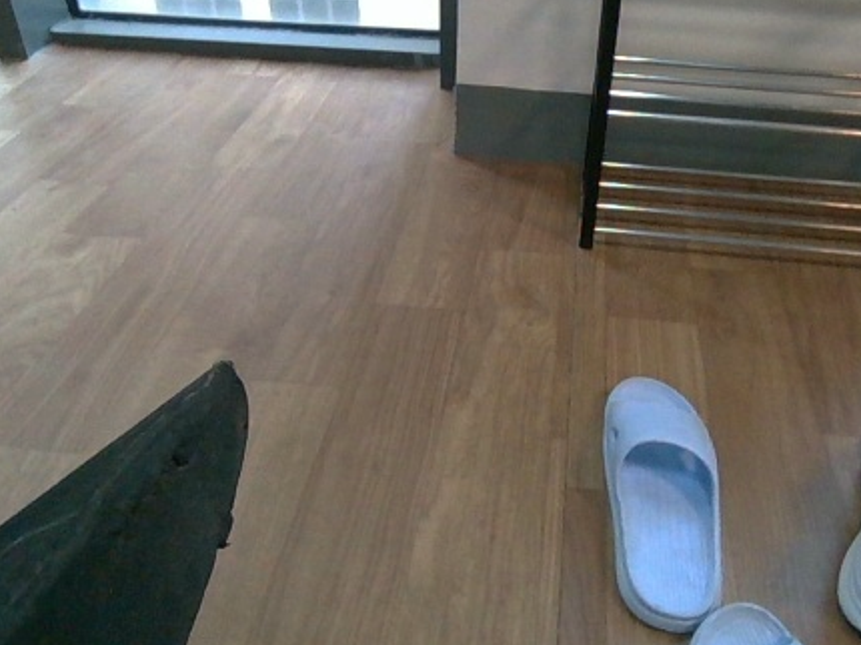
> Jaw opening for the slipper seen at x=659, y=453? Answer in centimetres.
Around 8.8 centimetres
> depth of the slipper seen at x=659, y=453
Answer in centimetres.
Around 68.3 centimetres
